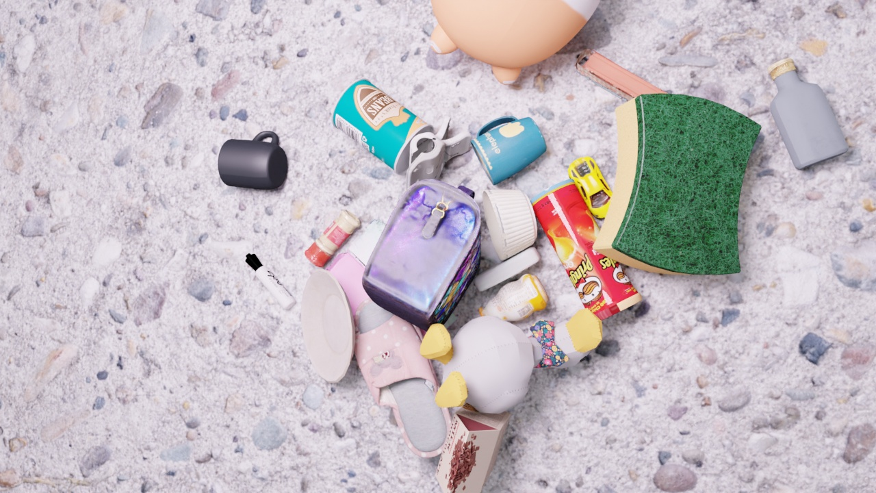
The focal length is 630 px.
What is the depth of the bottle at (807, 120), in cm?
93.7
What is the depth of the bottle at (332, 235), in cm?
109.7
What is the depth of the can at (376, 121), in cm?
106.0
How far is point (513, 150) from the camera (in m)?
0.98
